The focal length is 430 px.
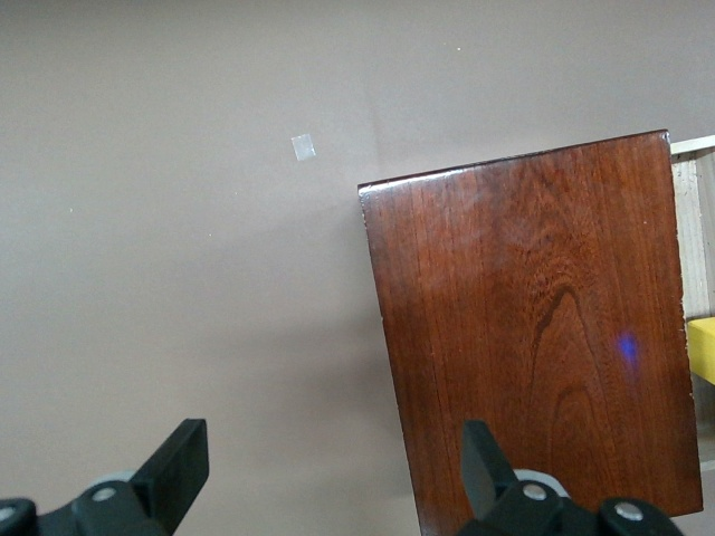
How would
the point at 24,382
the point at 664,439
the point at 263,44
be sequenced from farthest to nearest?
the point at 24,382 > the point at 263,44 > the point at 664,439

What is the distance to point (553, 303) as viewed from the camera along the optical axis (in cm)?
36.2

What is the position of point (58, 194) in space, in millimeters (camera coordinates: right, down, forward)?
(-389, -100, 552)

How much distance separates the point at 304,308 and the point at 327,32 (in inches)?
13.67

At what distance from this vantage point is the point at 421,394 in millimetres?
371

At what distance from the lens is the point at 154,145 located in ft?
1.788

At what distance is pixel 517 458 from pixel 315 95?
1.510ft

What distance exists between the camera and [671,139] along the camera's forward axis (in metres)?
0.549

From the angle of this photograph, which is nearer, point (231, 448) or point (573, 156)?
point (573, 156)

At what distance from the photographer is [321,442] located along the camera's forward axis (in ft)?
1.951

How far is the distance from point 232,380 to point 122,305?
0.579ft

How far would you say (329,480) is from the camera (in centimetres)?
60.1

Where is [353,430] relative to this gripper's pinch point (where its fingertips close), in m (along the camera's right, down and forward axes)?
(0.000, 0.154, 0.429)

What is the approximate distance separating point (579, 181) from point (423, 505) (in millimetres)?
310

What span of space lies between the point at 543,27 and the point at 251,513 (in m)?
0.751

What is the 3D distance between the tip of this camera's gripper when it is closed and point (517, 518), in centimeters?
8.2

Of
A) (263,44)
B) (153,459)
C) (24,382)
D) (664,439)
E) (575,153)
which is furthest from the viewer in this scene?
(24,382)

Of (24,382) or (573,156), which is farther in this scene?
(24,382)

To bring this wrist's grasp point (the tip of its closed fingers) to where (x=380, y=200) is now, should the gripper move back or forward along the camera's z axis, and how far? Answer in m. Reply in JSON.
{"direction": "forward", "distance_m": 0.186}

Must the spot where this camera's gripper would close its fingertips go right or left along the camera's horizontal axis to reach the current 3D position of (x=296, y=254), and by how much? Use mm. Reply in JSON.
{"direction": "left", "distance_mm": 73}

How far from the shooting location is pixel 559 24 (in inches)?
20.92

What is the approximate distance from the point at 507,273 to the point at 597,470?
0.199 m

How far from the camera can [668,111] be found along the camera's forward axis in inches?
21.45

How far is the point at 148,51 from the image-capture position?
531 mm

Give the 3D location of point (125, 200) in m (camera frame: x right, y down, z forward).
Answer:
(-0.303, -0.093, 0.553)

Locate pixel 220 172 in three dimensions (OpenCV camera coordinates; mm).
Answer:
(-179, -128, 550)
